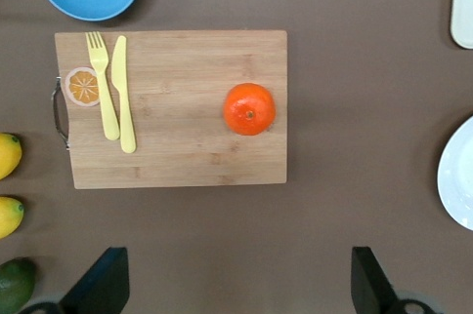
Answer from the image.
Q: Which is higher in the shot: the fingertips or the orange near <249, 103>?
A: the orange near <249, 103>
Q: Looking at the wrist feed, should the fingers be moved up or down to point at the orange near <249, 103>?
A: up
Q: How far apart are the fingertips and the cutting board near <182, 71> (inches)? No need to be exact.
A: about 16in
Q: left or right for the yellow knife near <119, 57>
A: left
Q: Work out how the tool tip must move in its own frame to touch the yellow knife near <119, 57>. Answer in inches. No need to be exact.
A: left by 8in / up by 4in / forward by 15in
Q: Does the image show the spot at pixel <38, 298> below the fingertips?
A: yes
